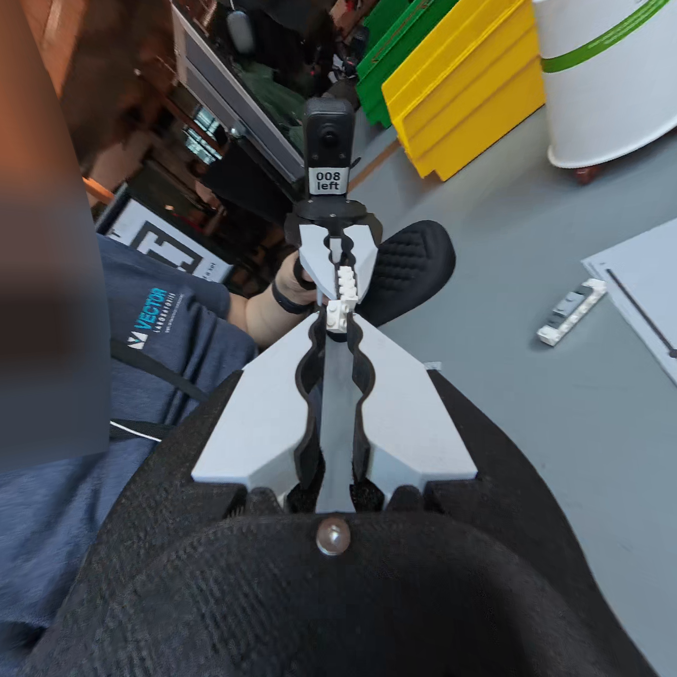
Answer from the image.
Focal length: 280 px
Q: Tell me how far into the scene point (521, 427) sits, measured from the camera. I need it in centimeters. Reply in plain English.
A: In this image, the depth of point (521, 427) is roughly 18.3 cm.
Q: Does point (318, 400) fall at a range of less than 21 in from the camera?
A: Yes.
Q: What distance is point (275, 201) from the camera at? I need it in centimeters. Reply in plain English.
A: Point (275, 201) is at a depth of 120.5 cm.
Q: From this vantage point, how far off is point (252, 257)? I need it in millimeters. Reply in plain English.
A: The camera is separated from point (252, 257) by 3251 mm.
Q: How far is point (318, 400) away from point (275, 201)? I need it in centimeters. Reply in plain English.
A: Going straight from point (318, 400) to point (275, 201) covers 108.8 cm.
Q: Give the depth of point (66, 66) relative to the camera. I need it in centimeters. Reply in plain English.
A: The distance from the camera to point (66, 66) is 375.7 cm.
